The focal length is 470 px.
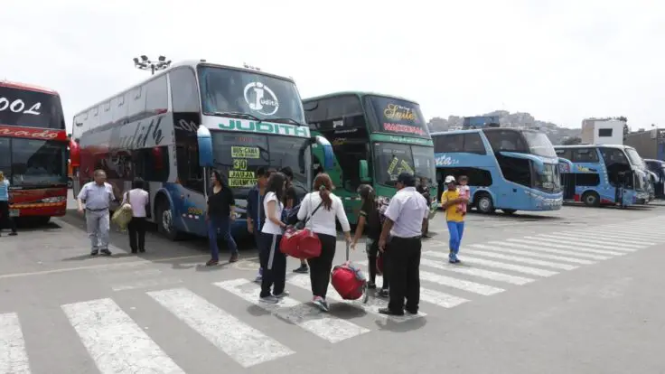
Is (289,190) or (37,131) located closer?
(289,190)

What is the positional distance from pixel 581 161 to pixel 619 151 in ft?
6.56

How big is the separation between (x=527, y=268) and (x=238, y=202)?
5710 mm

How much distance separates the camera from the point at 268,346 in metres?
4.50

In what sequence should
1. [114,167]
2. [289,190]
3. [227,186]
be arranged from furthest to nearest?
[114,167]
[227,186]
[289,190]

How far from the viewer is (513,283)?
24.3 feet

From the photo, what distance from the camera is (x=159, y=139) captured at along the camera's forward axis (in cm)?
1095

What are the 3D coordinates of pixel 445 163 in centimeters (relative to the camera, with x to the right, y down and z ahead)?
(544, -115, 2241)

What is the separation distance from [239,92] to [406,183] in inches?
218

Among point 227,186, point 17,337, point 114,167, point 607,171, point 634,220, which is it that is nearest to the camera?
point 17,337

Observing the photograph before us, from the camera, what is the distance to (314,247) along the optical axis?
555cm

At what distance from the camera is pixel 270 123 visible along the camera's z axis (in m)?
10.1

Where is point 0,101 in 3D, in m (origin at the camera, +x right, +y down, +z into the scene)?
(-8.76, -2.25, 12.32)

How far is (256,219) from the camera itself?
23.4 ft

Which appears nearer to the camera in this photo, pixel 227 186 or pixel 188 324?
pixel 188 324

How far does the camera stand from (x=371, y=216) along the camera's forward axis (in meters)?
6.75

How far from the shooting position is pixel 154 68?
84.7 feet

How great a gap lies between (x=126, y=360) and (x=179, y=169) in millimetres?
6576

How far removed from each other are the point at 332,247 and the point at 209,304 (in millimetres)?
1739

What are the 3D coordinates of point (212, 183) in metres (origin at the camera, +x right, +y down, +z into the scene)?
(-2.26, -0.06, 8.84)

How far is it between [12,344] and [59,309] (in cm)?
123

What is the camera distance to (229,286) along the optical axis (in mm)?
6883

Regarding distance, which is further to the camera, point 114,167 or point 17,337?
point 114,167
